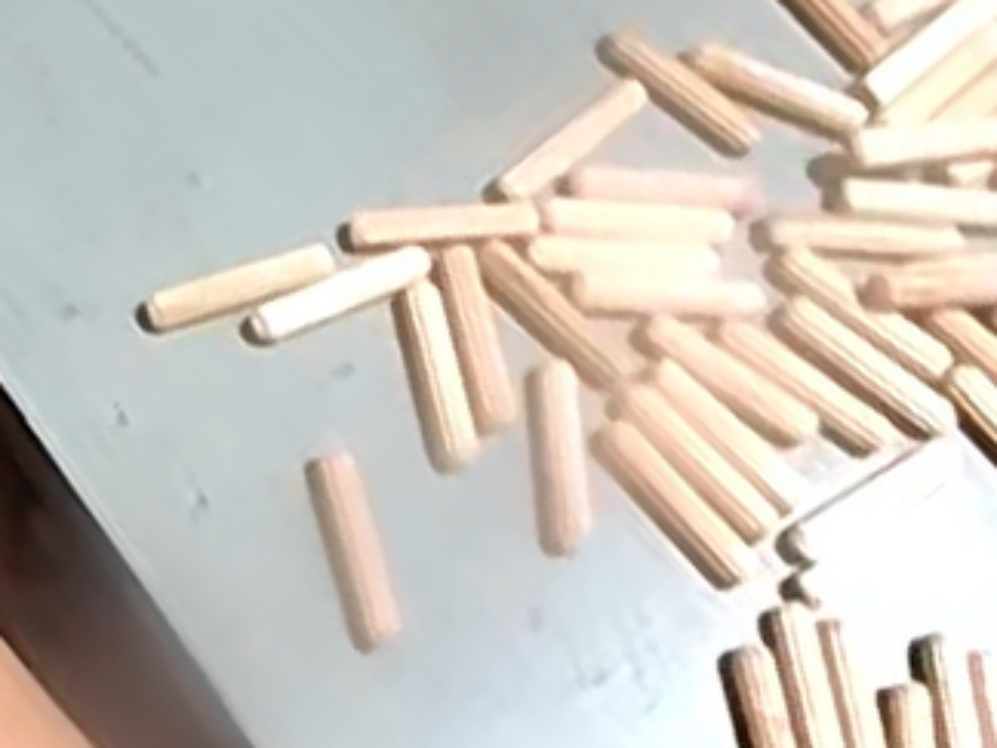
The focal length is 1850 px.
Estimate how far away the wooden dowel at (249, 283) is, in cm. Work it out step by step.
Endpoints: (137, 321), (338, 258)
Physical size ≈ 3.3 cm
Apparent size = √((338 − 137)² + (321 − 258)²) = 211 px
Distance = focal length × physical size / apparent size = 1850 × 3.3 / 211 = 28.9 cm
